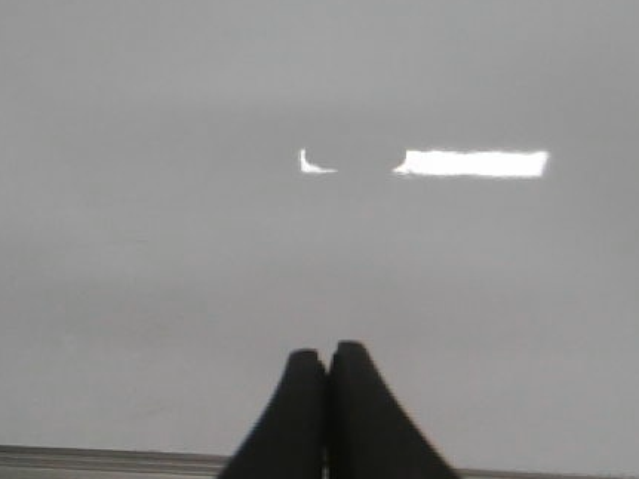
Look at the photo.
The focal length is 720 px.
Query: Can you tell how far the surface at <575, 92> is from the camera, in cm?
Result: 27.3 cm
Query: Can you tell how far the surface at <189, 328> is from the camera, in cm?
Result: 30.1 cm
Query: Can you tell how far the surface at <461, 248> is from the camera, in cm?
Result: 28.7 cm
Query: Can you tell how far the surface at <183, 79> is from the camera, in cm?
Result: 28.4 cm
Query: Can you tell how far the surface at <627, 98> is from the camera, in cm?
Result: 27.2 cm
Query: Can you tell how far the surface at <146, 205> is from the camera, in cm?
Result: 29.4 cm
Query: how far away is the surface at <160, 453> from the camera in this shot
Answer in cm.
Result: 31.2 cm
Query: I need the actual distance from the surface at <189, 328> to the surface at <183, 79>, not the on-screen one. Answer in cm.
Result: 10.1 cm
